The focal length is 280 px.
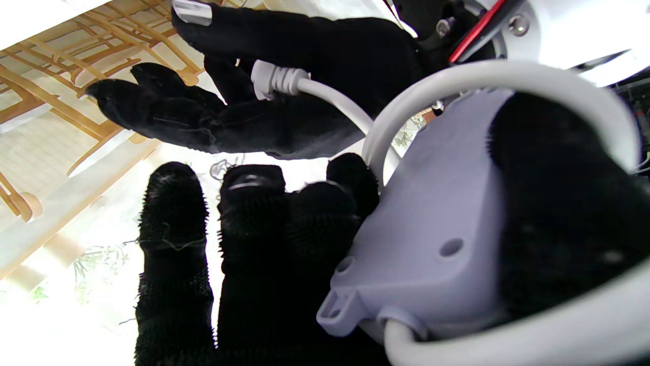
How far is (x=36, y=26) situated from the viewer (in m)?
0.316

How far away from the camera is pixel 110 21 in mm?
635

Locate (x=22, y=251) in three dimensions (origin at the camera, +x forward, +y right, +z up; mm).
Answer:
(412, -448, -99)

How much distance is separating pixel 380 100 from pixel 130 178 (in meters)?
0.533

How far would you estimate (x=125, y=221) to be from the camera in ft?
1.617

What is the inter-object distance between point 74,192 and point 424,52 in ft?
1.883

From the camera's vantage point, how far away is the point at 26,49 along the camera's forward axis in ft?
1.704

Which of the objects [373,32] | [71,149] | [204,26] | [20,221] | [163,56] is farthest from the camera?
[163,56]

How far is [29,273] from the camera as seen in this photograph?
0.409 meters

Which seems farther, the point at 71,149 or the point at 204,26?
the point at 71,149

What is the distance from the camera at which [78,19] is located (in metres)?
0.603

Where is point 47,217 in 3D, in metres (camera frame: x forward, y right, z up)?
(0.440, -0.435, -0.050)

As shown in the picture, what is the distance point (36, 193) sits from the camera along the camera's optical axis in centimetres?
44.2

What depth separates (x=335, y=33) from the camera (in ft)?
0.472

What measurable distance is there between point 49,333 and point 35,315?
3.3 cm

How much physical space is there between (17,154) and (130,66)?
0.265 meters

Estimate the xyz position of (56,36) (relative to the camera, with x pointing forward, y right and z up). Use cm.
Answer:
(55.8, -53.6, 30.7)

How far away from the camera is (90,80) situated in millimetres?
538

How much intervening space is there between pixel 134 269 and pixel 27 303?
138 millimetres

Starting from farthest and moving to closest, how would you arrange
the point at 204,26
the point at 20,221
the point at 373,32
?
1. the point at 20,221
2. the point at 373,32
3. the point at 204,26

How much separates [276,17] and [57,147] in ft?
1.812

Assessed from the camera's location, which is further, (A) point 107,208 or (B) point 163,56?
(B) point 163,56

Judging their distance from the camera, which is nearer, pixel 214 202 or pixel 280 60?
pixel 280 60
